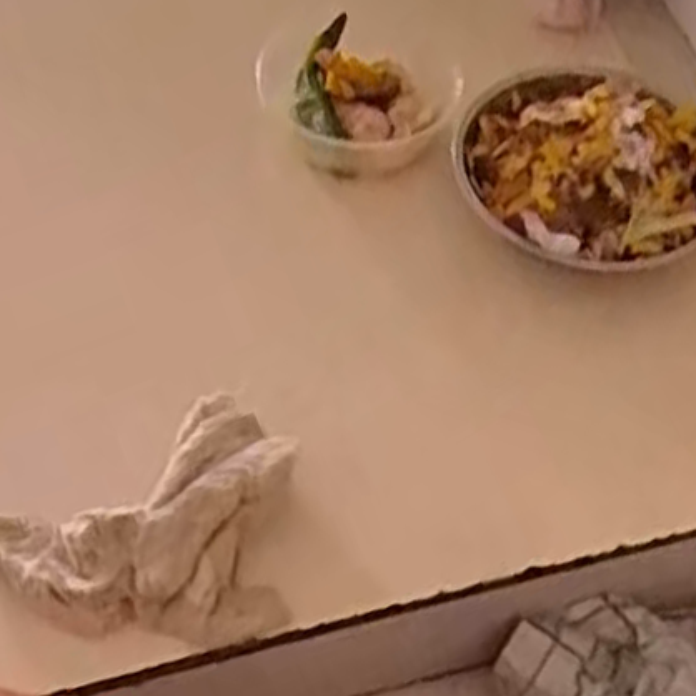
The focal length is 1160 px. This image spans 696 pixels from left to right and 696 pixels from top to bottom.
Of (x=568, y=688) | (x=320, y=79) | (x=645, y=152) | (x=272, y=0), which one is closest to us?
(x=568, y=688)

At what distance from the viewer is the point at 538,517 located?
89.9 centimetres

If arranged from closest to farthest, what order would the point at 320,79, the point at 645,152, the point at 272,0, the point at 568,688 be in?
1. the point at 568,688
2. the point at 645,152
3. the point at 320,79
4. the point at 272,0

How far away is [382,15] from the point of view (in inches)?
49.77

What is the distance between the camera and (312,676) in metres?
0.748

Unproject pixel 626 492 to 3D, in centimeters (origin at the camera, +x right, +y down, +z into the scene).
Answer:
(21.1, 11.0, 88.3)

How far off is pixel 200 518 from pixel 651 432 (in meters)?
0.382

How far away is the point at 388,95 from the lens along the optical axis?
0.898 m

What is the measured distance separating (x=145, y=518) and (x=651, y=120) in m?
0.450

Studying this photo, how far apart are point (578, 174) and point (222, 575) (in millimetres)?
364

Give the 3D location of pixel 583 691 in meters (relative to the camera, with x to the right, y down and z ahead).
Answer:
(0.146, 0.214, 0.714)

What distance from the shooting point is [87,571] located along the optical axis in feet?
2.069

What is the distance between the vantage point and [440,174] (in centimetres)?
84.7

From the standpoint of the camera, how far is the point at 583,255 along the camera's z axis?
786 mm

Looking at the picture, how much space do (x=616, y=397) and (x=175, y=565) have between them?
0.379m

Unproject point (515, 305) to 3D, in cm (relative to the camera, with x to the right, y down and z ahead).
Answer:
(12.3, -3.1, 86.9)

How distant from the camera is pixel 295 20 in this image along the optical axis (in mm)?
1315

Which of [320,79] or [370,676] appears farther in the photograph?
[320,79]

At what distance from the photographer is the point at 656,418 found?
864 millimetres

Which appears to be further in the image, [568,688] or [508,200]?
[508,200]

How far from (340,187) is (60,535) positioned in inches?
14.18

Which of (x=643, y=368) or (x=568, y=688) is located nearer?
(x=568, y=688)
